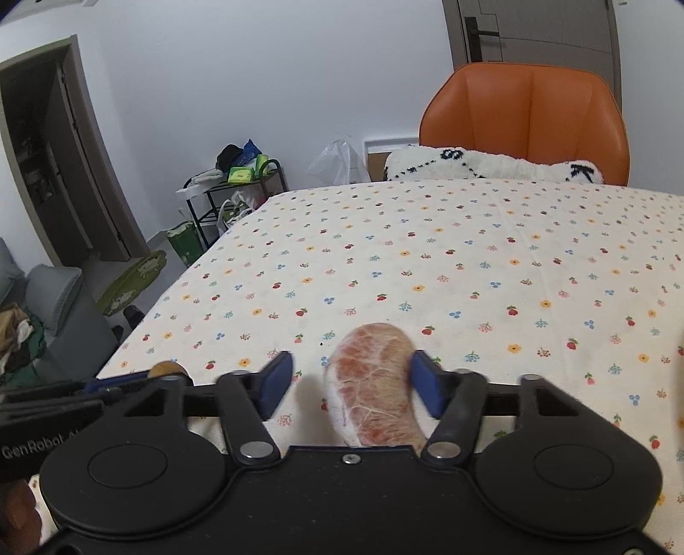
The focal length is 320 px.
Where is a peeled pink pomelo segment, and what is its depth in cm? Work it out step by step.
Pixel: (369, 366)
Edges: (328, 396), (410, 386)
Apparent size = sqrt((410 - 328)^2 + (396 - 386)^2) = 83 px
Real size ≈ 3.3 cm
Depth = focal length * real size / apparent size = 320 * 3.3 / 83 = 12.7 cm
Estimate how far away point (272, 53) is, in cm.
133.5
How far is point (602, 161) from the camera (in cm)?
42.7
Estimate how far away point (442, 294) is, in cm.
21.1
